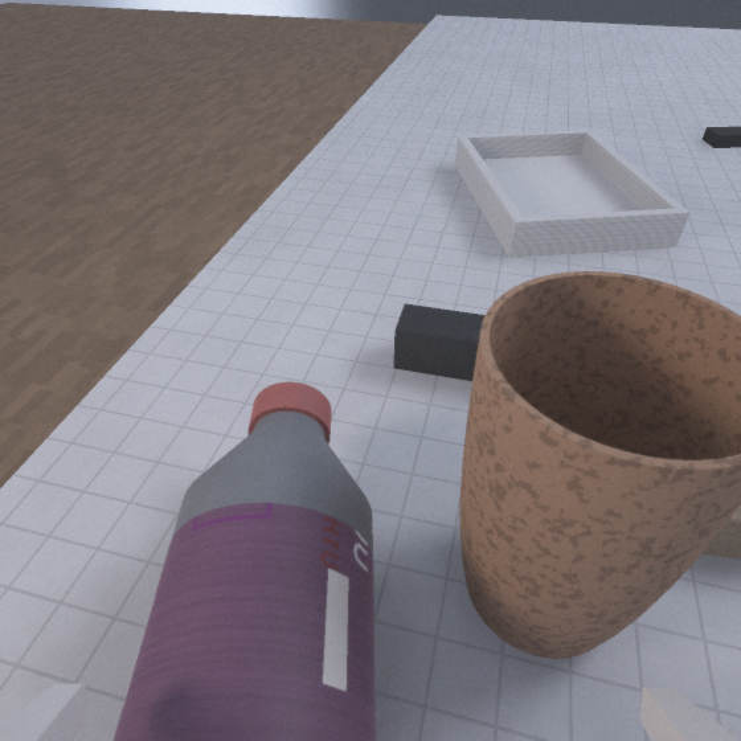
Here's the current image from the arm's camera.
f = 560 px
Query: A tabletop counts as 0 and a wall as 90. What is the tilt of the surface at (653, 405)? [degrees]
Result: 88 deg
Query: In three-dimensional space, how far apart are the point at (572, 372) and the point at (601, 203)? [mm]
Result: 282 mm
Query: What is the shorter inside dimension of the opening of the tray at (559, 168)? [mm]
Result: 100 mm
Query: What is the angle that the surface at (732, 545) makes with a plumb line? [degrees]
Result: 0 deg
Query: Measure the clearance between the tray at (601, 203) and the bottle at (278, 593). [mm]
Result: 196 mm
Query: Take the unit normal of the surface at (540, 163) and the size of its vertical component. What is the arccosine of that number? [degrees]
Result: 1 deg
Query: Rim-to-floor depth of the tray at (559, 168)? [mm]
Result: 18 mm
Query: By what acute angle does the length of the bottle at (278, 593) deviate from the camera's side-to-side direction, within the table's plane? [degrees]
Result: 89 deg
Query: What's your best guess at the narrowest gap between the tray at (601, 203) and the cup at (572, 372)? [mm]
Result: 191 mm
